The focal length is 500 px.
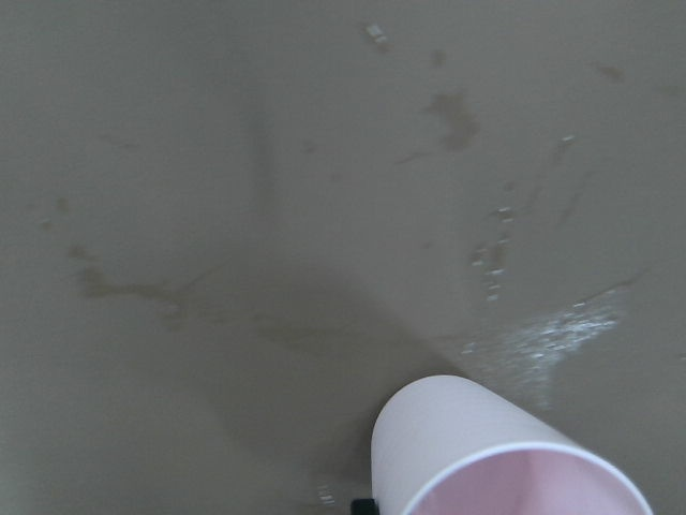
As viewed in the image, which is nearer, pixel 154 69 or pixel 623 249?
pixel 154 69

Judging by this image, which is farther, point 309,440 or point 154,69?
point 309,440

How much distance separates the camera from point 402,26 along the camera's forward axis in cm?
18.9

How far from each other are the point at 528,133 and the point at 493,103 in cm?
1.9

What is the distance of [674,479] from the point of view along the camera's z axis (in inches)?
8.74

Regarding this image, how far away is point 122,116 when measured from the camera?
18.4 cm

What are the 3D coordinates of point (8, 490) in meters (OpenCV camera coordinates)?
(-0.134, 0.092, 0.197)

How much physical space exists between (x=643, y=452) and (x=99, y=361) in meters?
0.233

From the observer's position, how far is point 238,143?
0.620 ft

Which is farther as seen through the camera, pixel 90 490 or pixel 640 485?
pixel 640 485

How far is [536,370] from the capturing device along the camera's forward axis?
8.28 inches

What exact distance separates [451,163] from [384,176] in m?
0.027

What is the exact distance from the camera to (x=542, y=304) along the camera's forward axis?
0.207 meters

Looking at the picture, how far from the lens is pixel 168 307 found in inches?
7.64

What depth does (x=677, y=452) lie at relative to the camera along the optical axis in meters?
0.221

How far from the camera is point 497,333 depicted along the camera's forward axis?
0.207m

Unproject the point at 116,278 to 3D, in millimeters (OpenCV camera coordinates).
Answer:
(-87, 7, 191)

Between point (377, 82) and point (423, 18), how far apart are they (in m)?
0.029

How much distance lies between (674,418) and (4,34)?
0.310 metres

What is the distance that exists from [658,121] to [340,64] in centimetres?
13.1

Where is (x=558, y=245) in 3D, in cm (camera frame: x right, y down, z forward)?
(8.8, -0.6, 20.5)
